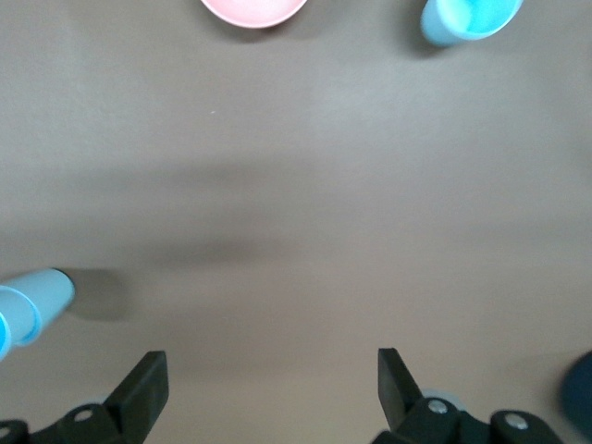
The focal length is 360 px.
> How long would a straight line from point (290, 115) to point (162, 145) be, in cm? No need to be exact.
16 centimetres
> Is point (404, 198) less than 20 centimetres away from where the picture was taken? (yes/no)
No
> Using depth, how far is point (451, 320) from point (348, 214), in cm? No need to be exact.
21 centimetres
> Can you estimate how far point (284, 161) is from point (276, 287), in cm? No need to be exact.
17 centimetres
